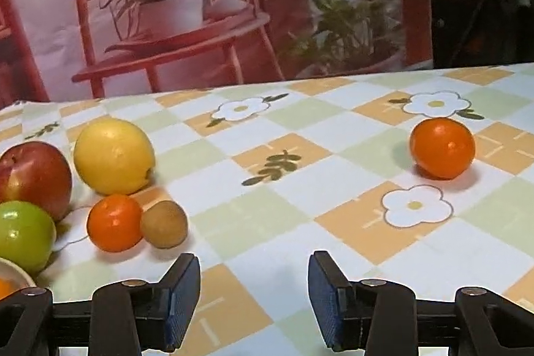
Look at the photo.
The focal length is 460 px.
To have a horizontal scan of the image reach the yellow-green fruit at pixel x=164, y=223 before the red apple at pixel x=30, y=170, should it begin at the right or left edge?
Right
If the robot turned its wrist camera as little as possible so that the yellow-green fruit at pixel x=164, y=223 just slipped out of view, would it turn right or left?
Right
